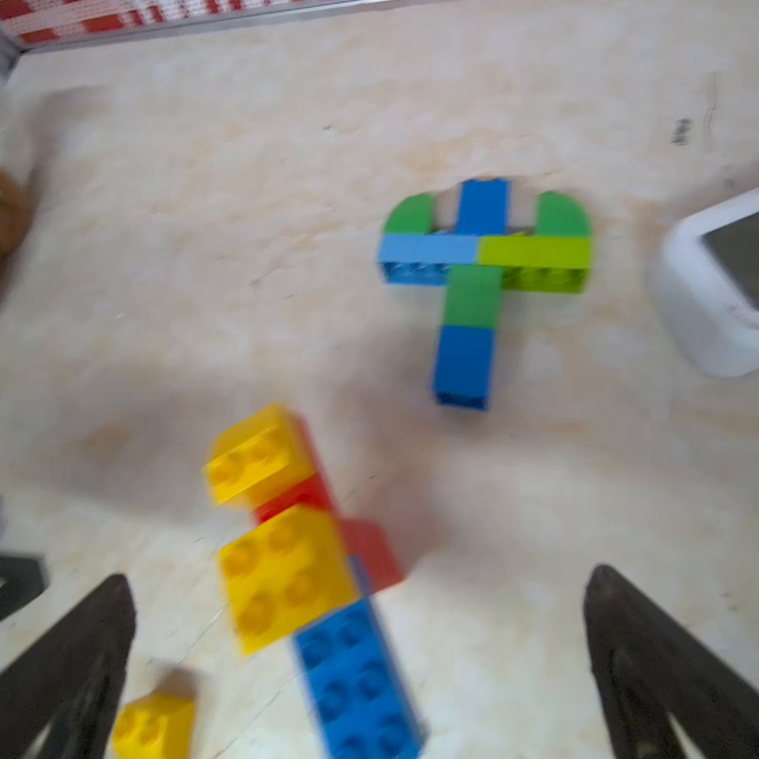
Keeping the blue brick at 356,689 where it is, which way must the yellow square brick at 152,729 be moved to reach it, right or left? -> right
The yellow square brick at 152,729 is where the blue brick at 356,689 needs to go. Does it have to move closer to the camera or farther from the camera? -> farther
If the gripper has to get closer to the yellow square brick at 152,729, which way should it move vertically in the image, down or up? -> down
